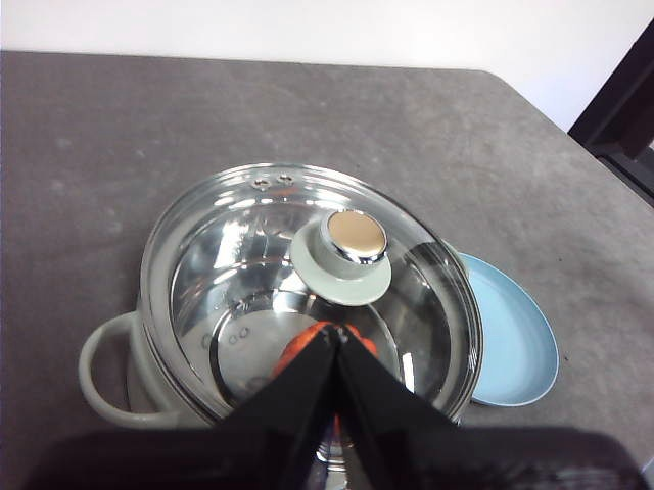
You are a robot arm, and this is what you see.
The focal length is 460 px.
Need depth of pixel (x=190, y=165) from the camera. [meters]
0.578 m.

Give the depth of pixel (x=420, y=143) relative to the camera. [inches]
31.8 in.

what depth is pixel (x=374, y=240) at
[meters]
0.287 m.

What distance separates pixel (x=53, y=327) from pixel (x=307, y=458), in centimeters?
38.7 cm.

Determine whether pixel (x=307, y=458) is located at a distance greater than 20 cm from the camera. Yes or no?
No.

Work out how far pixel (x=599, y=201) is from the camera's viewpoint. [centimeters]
86.6 cm.

